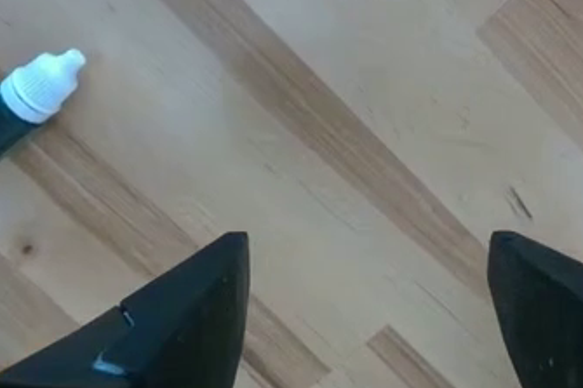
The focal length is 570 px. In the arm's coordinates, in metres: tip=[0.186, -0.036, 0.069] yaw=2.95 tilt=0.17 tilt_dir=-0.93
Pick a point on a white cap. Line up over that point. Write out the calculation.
White cap: pixel (35, 89)
Going straight down, the gripper lands at: (391, 172)
Offset right in the picture ≈ -0.109 m
Offset up in the picture ≈ 0.027 m
Picture right, in the arm's axes = (cos(yaw), sin(yaw)) = (cos(2.95), sin(2.95)) = (-0.982, 0.190)
Picture up, in the arm's axes = (-sin(yaw), cos(yaw)) = (-0.190, -0.982)
Move = offset right · picture right + offset up · picture up = -0.109 · (-0.982, 0.190) + 0.027 · (-0.190, -0.982) = (0.102, -0.047) m
Goal = tip + move = (0.186, -0.036) + (0.102, -0.047) = (0.288, -0.083) m
Length of the move = √(0.102² + (-0.047)²) = 0.112 m
Lined up before moving (within 0.02 m)? 0.112 ≥ 0.02, so no
